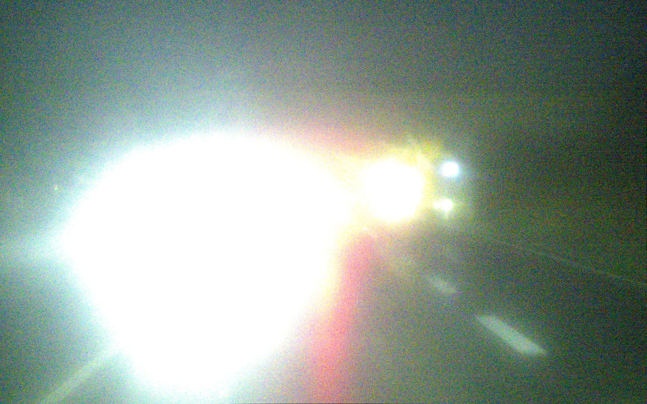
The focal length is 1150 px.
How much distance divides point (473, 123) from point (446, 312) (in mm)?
9388

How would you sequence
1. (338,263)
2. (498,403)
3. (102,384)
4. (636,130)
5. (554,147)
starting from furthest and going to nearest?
(554,147) > (636,130) > (338,263) > (102,384) > (498,403)

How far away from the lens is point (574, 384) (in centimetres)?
879

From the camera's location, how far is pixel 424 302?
57243 millimetres

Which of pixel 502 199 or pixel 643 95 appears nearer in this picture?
pixel 643 95

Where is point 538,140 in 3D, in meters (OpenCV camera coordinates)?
(10.66, -2.79, 56.56)

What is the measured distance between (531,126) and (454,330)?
1069 centimetres

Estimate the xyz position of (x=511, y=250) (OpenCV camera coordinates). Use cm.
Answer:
(934, 259, 5687)

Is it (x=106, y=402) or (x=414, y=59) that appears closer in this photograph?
(x=106, y=402)

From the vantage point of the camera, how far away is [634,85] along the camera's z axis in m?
39.7

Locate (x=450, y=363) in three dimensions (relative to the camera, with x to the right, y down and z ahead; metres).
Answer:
(1.09, 1.40, 9.82)

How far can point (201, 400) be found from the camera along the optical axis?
8.23 meters

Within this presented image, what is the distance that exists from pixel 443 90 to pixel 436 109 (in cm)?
97

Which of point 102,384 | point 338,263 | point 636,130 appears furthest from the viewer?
point 636,130

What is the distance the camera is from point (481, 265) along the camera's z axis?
57.1m

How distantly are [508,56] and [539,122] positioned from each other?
11.6ft

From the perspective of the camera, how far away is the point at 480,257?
5695 centimetres

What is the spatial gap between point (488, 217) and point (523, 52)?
8.20 meters

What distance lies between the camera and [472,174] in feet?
188

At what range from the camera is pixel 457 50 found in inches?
2239

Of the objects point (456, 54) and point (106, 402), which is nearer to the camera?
point (106, 402)

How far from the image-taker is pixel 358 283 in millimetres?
26869

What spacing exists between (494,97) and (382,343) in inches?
1858
